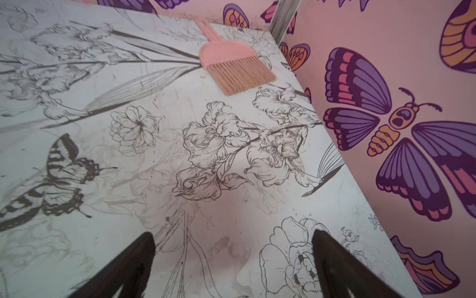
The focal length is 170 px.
Relative to the end effector, the pink handle falls on the left.
Seen from the hand camera, aiming at the pink handle calls for a shift up.
